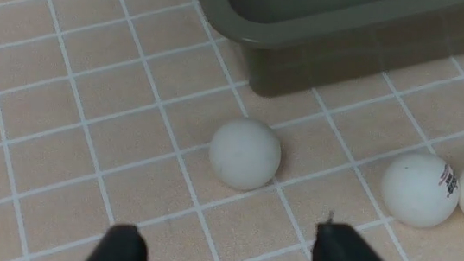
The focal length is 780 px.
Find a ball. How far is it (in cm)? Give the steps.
Location: (419, 187)
Opposite edges: (381, 190), (459, 190)
Apparent size = 459 - 381 = 78 px
Physical size ≈ 3.9 cm
Distance from the camera = focal length · physical size / apparent size = 780 · 3.9 / 78 = 39.0 cm
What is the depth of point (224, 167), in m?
0.42
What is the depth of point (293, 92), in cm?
48.6
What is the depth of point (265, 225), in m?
0.43
